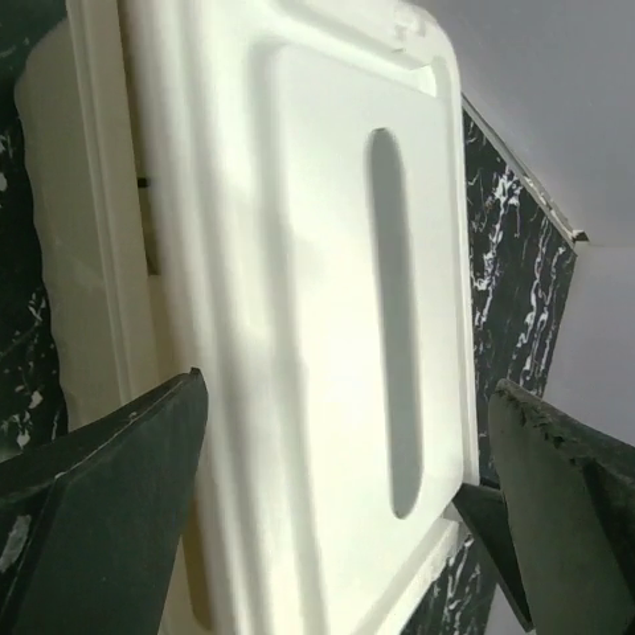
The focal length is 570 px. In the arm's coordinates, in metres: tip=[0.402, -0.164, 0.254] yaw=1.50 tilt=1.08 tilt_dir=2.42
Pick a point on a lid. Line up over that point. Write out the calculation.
Lid: pixel (298, 93)
Where the gripper would land: (239, 371)
Offset right in the image ≈ 0.033 m
Offset up in the image ≈ 0.092 m
Image right, in the arm's axes = (cos(yaw), sin(yaw)) = (cos(1.50), sin(1.50)) = (0.071, 0.997)
Image up, in the arm's axes = (-sin(yaw), cos(yaw)) = (-0.997, 0.071)
Move = offset right × image right + offset up × image up = 0.033 × (0.071, 0.997) + 0.092 × (-0.997, 0.071) = (-0.089, 0.039) m
Goal = tip + move = (0.402, -0.164) + (-0.089, 0.039) = (0.313, -0.125) m
Length of the move = √((-0.089)² + 0.039²) = 0.097 m
Lined up before moving (within 0.02 m)? 0.097 ≥ 0.02, so no
